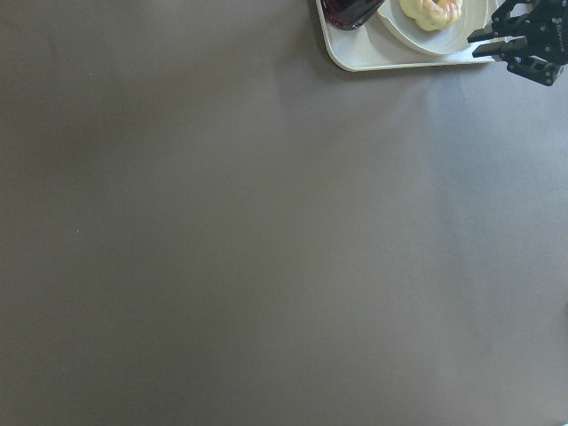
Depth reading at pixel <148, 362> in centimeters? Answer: 40.0 centimeters
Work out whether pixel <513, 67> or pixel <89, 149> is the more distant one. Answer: pixel <513, 67>
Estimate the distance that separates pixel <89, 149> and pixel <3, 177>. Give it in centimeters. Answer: 7.7 centimeters
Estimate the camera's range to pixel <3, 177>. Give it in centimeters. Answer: 37.2 centimeters
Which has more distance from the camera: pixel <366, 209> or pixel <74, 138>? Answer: pixel <366, 209>
